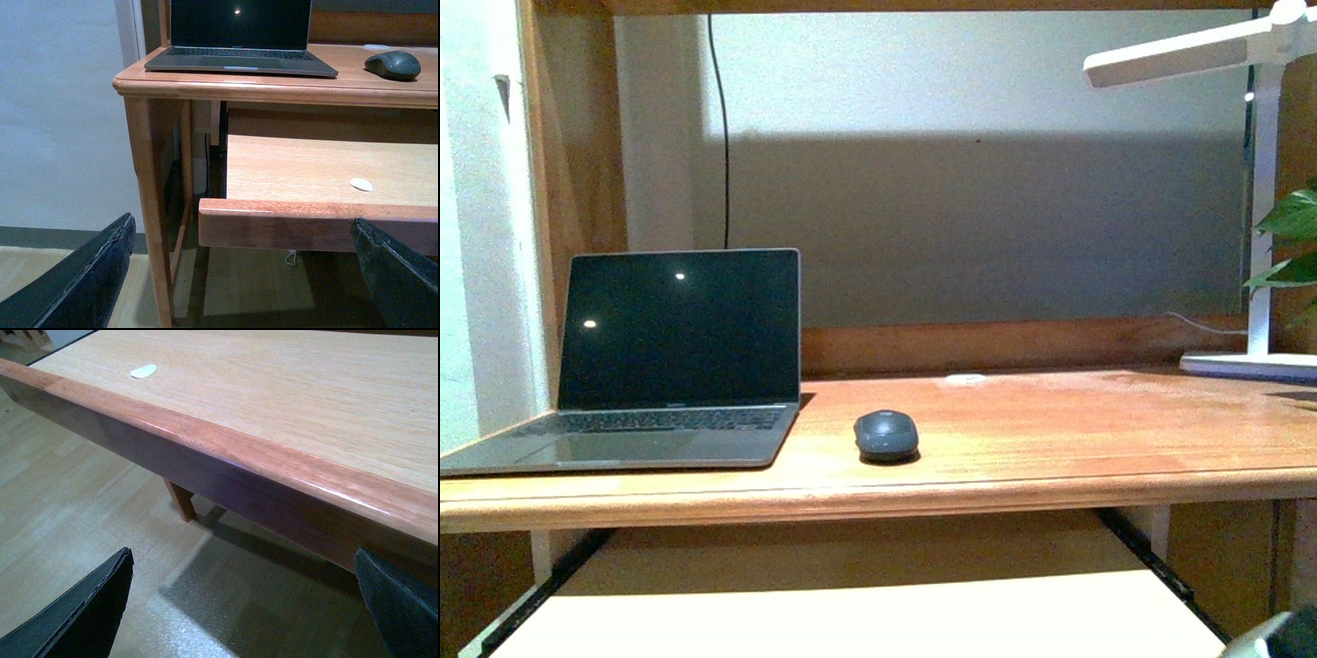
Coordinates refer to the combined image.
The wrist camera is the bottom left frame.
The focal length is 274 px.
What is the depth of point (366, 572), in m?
0.095
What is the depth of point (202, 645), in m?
0.717
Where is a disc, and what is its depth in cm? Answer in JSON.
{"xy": [142, 371], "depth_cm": 25.4}
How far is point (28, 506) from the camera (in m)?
1.230
